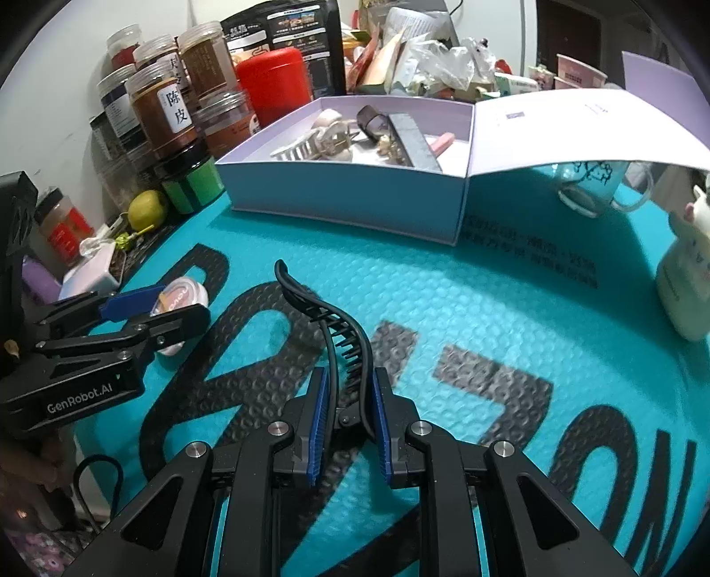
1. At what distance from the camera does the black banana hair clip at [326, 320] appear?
roughly 12.9 cm
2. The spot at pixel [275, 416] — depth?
roughly 13.2 cm
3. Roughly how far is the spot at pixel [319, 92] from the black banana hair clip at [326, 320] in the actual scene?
roughly 42.5 cm
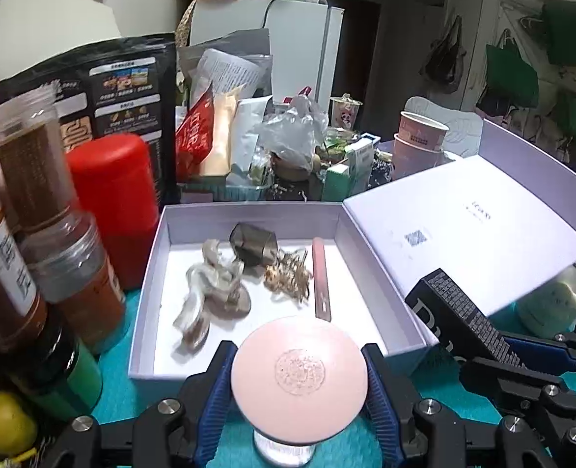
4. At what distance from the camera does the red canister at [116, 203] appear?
roughly 24.5 cm
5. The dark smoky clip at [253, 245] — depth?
roughly 31.5 cm
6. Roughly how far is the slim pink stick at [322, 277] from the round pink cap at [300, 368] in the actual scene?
roughly 23.0 cm
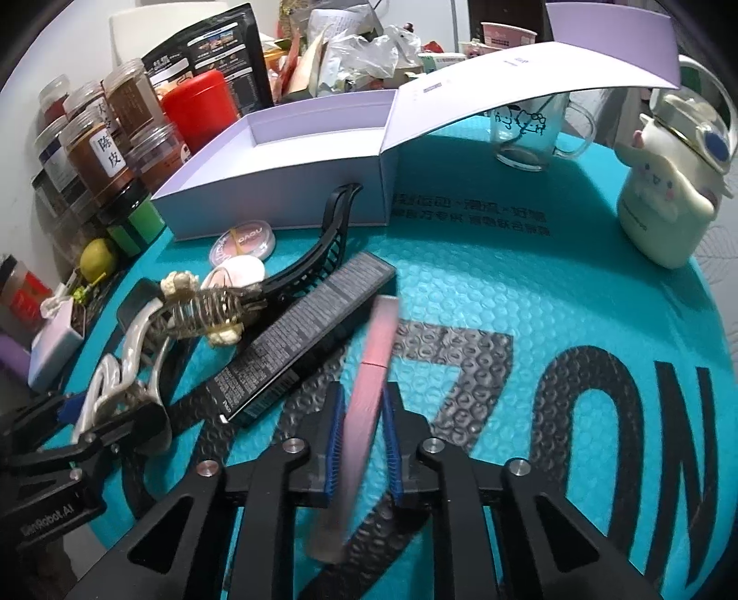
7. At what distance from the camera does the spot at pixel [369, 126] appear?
roughly 31.4 cm
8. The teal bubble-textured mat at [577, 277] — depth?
roughly 14.5 cm
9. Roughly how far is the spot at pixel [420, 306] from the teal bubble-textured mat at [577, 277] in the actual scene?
roughly 11.0 cm
